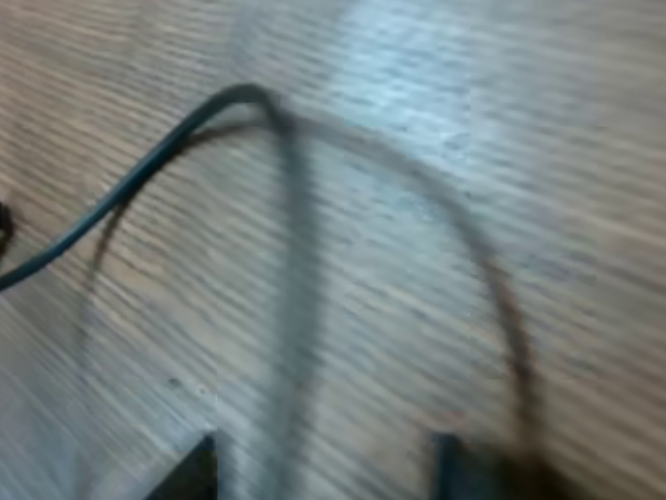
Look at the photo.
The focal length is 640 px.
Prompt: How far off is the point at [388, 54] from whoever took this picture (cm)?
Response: 11.8 cm or so.

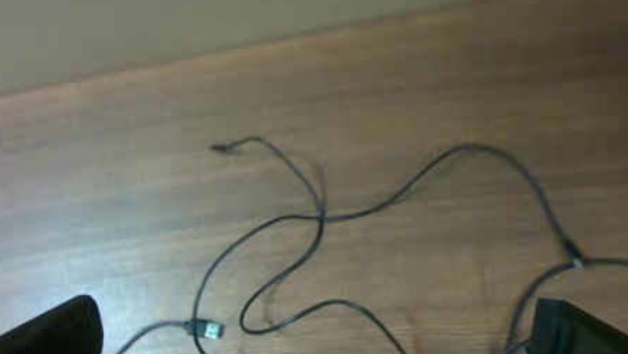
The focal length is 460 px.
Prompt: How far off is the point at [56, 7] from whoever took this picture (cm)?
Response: 49.1 cm or so.

